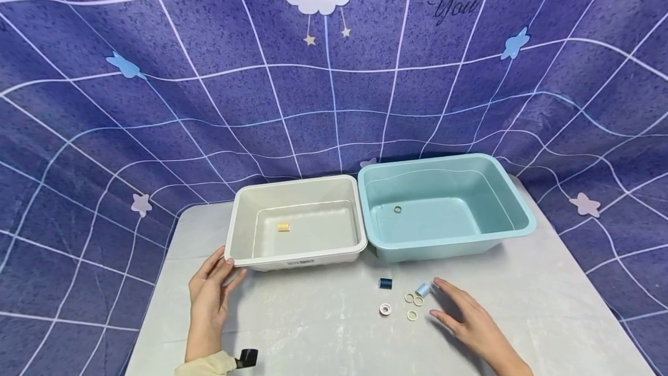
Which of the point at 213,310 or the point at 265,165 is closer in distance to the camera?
the point at 213,310

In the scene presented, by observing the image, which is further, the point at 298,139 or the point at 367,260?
the point at 367,260

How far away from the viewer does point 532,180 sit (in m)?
0.693

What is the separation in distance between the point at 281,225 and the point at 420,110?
463 mm

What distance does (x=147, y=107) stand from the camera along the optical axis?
478 millimetres

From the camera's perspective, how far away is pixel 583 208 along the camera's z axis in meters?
0.555

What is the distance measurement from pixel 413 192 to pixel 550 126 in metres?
0.343

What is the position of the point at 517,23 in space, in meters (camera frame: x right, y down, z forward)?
(0.270, -0.269, 0.370)

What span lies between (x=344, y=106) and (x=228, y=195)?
0.453m

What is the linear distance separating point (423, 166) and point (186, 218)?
0.688 metres

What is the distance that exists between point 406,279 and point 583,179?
0.461 m

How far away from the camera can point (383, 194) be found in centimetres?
69.7

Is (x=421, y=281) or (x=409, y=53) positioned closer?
(x=409, y=53)

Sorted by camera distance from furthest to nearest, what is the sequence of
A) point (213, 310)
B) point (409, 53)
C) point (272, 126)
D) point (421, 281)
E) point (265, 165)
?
point (265, 165) → point (421, 281) → point (272, 126) → point (213, 310) → point (409, 53)

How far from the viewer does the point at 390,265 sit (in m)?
0.621

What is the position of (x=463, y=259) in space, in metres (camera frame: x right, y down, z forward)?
(0.311, 0.190, 0.618)

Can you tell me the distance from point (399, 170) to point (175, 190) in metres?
0.605

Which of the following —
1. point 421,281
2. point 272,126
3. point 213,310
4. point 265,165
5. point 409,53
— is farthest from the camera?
point 265,165

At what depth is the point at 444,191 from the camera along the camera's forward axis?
2.316 feet

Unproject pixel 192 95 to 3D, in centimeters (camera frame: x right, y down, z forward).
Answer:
(-23.0, -16.7, 43.1)

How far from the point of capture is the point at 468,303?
0.468 meters

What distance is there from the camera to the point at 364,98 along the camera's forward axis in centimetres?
46.7

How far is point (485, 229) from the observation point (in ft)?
2.098
